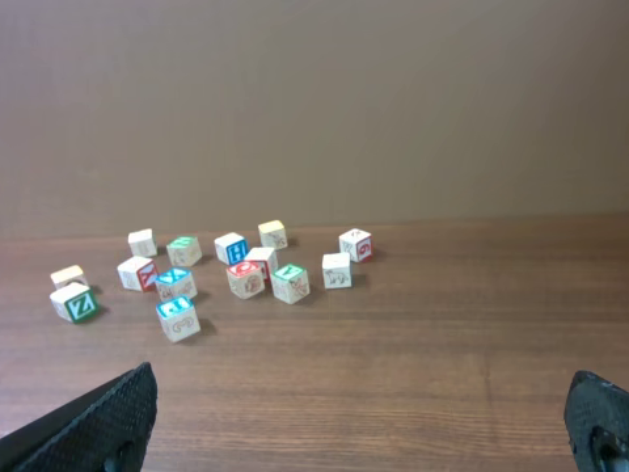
Camera's-eye view: which sideways move, right or left, would carry the gripper clear of the white cube seen at (177, 314)?
Answer: right
In the camera view, is neither 'the gripper is left of the blue-bordered cube seen at (174, 281)' nor 'the blue-bordered cube seen at (174, 281) is right of the gripper' false?
Answer: no
After mirroring the image left-to-right, is the white cube seen at (177, 314) on the left or right side?
Answer: right
